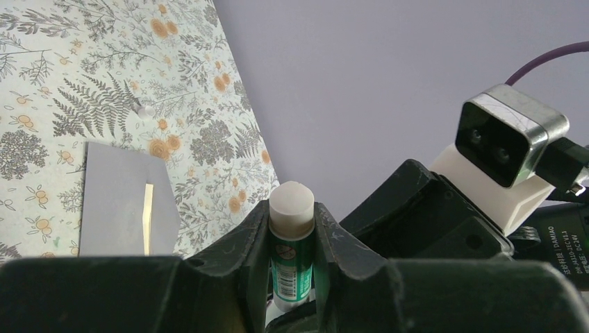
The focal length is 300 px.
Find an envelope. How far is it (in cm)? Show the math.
Location: (118, 202)
Endpoints: (82, 198), (175, 205)
Size in the image = √((175 - 82)² + (205 - 198)²) = 93 px
Real size ≈ 15.2 cm
Depth = focal length · real size / size in the image = 300 · 15.2 / 93 = 49.0 cm
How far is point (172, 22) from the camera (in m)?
0.65
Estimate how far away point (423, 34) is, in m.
0.69
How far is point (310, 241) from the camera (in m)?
0.12
